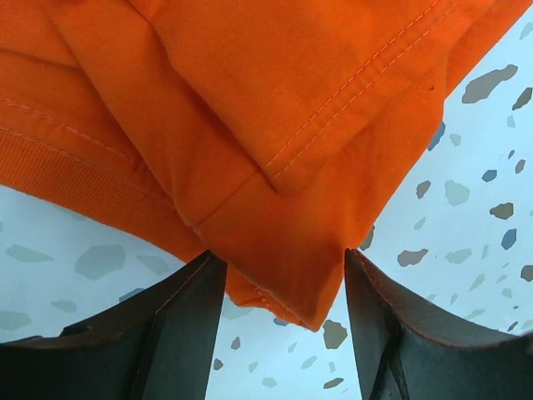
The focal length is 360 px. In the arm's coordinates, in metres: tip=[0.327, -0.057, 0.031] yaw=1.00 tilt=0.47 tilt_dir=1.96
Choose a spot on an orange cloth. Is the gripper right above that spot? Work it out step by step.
Orange cloth: at (235, 112)
Going straight down, the gripper lands at: (284, 255)
Offset right in the picture ≈ -0.016 m
Offset up in the picture ≈ 0.060 m
Picture right, in the arm's axes = (cos(yaw), sin(yaw)) = (cos(1.00), sin(1.00)) = (0.540, 0.841)
Picture up, in the arm's axes = (-sin(yaw), cos(yaw)) = (-0.841, 0.540)
Move = offset right * picture right + offset up * picture up = -0.016 * (0.540, 0.841) + 0.060 * (-0.841, 0.540) = (-0.059, 0.019) m
Target = tip + move = (0.327, -0.057) + (-0.059, 0.019) = (0.268, -0.038) m
Distance to move = sqrt((-0.059)^2 + 0.019^2) = 0.062 m
Lined up (within 0.02 m)? 0.062 >= 0.02, so no
